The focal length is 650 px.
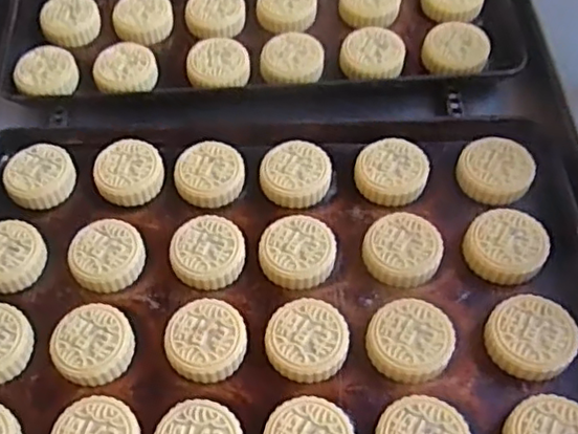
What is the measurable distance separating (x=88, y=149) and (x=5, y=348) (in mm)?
249

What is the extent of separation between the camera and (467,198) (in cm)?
68.5

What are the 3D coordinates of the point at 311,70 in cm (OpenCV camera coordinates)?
(2.3, -16.5, 77.1)

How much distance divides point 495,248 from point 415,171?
11.4cm

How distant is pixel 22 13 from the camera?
0.813 meters

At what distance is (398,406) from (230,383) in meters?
0.144

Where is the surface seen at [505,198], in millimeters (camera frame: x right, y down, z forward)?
(211, -16, 673)

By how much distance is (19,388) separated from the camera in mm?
555

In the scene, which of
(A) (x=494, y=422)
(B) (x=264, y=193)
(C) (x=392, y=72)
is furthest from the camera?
(C) (x=392, y=72)

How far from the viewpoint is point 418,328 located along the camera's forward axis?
0.568 m

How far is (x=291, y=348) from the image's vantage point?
0.558 m

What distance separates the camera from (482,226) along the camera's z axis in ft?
2.090

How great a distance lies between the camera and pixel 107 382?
552 mm

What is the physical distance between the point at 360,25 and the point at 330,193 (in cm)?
23.5

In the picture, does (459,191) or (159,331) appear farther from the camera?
(459,191)

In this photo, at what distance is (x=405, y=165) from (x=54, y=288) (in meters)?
0.371

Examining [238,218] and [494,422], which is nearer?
[494,422]

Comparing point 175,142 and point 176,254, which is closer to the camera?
point 176,254

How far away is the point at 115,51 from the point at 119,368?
396mm

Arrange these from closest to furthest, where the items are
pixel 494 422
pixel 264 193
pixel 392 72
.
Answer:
pixel 494 422, pixel 264 193, pixel 392 72

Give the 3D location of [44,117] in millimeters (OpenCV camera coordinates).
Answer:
(-290, -115, 760)

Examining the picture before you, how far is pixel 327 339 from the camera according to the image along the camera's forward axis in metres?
0.561

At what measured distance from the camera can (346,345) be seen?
56.1cm
